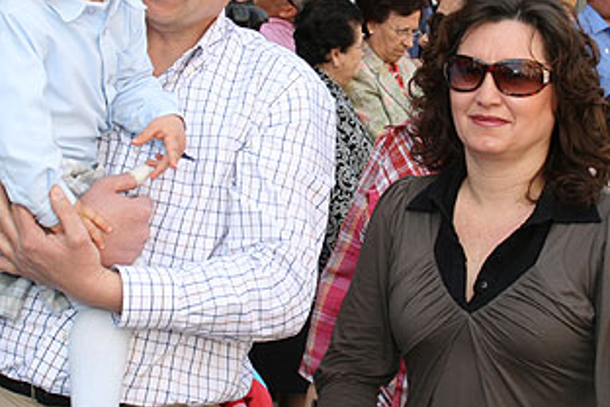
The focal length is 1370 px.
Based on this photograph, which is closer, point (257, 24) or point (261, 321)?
point (261, 321)

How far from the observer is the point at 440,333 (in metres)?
2.98

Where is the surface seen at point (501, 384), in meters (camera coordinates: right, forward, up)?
(0.42, 2.93, -0.39)

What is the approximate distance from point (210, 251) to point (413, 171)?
124 centimetres

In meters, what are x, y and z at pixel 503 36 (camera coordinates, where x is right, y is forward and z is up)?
(0.45, 3.04, 0.37)

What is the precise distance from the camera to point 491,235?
3.03 metres

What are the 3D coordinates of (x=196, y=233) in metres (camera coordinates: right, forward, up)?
(-0.23, 2.90, -0.06)

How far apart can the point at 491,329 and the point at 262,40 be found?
0.84 m

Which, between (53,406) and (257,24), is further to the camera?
(257,24)

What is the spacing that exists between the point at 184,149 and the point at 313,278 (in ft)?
1.26

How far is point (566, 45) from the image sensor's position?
9.96 ft

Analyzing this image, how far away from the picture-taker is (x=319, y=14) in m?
6.81

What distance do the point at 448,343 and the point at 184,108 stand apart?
0.77 m

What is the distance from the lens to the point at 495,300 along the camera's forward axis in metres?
2.92

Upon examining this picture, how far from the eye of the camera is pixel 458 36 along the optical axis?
317 centimetres

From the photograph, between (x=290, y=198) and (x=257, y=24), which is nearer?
(x=290, y=198)

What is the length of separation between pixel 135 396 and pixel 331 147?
0.69 m

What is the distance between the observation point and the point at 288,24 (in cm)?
768

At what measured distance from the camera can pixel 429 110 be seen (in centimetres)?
331

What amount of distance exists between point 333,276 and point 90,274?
1.22 m

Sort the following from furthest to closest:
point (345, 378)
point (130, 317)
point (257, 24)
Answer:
point (257, 24) → point (345, 378) → point (130, 317)

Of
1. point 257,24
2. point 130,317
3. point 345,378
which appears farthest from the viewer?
point 257,24

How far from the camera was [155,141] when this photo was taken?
293 cm
